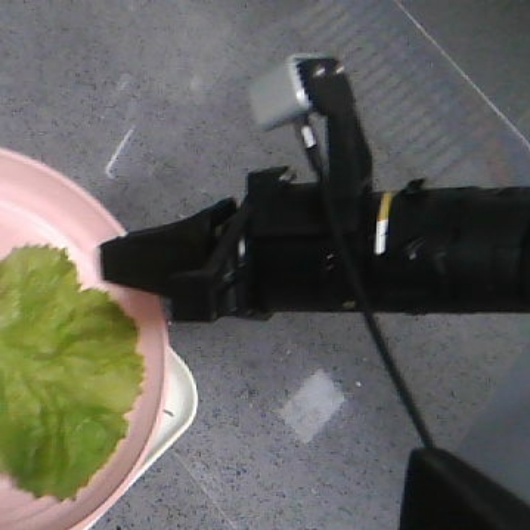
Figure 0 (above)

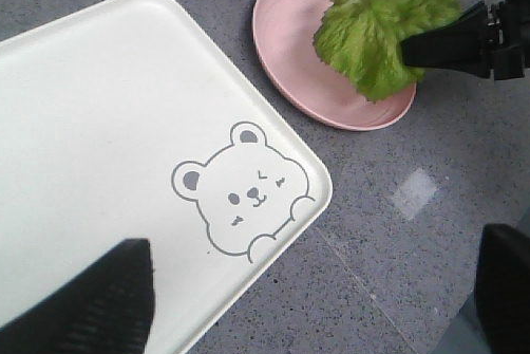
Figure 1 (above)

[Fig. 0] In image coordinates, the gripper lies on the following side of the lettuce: right.
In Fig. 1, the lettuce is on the right.
